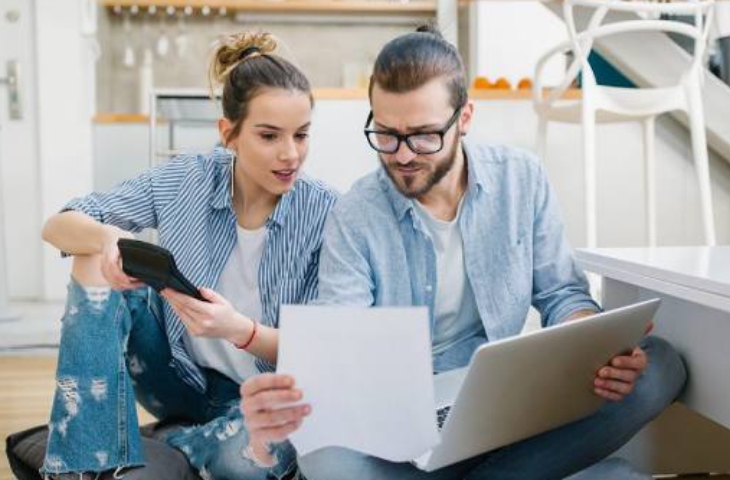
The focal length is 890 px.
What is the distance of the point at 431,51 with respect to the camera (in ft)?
4.57

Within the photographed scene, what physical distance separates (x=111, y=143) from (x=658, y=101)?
2.83m

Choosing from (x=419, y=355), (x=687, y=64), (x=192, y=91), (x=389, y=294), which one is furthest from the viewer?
(x=192, y=91)

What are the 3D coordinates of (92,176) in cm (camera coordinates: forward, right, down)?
(460, -142, -33)

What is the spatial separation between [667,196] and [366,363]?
9.71 feet

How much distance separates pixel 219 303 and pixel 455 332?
1.52ft

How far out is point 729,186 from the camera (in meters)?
3.77

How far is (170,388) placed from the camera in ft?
5.48

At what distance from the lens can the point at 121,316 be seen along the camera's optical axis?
149 cm

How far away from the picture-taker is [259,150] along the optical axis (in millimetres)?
1524

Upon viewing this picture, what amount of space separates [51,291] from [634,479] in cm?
372

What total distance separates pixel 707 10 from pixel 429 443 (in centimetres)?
219

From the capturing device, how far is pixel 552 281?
5.04 feet

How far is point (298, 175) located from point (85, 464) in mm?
621

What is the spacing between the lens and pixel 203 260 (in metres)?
1.56

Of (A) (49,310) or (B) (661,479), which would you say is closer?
(B) (661,479)

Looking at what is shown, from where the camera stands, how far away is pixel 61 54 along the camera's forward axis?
4538 mm

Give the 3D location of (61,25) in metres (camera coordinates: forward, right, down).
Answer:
(4.53, -1.56, -1.10)

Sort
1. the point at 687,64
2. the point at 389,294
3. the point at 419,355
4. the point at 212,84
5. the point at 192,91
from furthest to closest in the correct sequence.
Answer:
the point at 192,91 → the point at 687,64 → the point at 212,84 → the point at 389,294 → the point at 419,355

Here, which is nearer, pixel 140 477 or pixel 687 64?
pixel 140 477

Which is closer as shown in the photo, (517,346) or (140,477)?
(517,346)

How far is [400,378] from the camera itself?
106 centimetres

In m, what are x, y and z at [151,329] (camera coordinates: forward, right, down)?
(1.59, -0.38, 0.16)
